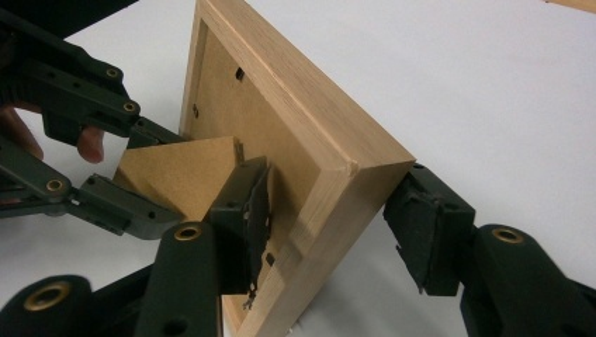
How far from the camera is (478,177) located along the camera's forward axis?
181 millimetres

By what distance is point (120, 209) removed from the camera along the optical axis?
0.400 ft

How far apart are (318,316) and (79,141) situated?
6.54 inches

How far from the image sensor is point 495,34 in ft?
0.805

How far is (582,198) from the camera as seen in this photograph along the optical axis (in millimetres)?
163

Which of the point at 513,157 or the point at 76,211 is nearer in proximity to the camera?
the point at 76,211

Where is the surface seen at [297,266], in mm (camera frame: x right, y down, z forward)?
(0, 25, 79)

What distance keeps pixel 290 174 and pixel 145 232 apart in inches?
3.36

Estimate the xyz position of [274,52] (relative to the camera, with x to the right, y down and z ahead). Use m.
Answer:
(-0.007, -0.036, 0.095)

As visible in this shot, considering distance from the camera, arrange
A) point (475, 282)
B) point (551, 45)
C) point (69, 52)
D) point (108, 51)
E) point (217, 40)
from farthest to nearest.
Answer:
point (108, 51) → point (551, 45) → point (69, 52) → point (217, 40) → point (475, 282)

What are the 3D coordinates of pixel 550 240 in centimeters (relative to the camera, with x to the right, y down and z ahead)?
(12.9, 3.7, 15.4)

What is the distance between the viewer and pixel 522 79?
215mm

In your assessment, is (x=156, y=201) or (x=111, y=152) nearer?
(x=156, y=201)

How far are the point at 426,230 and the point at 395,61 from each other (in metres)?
0.210

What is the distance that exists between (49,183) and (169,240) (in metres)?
0.085

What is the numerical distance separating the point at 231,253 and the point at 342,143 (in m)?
0.035

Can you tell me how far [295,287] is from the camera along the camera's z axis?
3.43 inches

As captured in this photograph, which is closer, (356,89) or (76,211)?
(76,211)

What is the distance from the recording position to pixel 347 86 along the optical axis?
244 mm

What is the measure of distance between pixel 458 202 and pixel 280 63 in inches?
2.39

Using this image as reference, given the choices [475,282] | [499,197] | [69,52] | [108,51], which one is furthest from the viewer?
[108,51]

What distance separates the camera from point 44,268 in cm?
20.3

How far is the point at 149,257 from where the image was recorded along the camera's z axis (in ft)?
0.635
